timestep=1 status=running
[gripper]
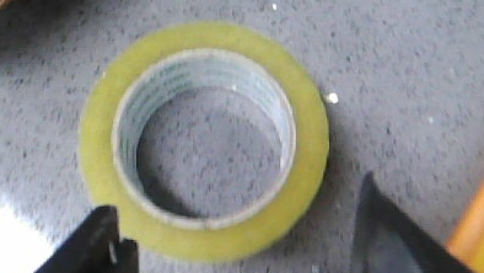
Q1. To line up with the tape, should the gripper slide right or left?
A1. left

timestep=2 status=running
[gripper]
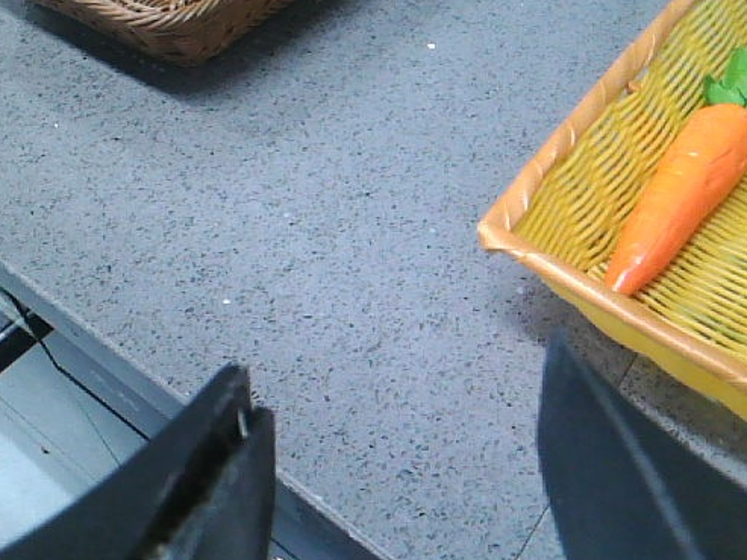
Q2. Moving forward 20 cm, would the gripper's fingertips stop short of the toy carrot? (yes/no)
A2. yes

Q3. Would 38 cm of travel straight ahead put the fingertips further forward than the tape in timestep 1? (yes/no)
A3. yes

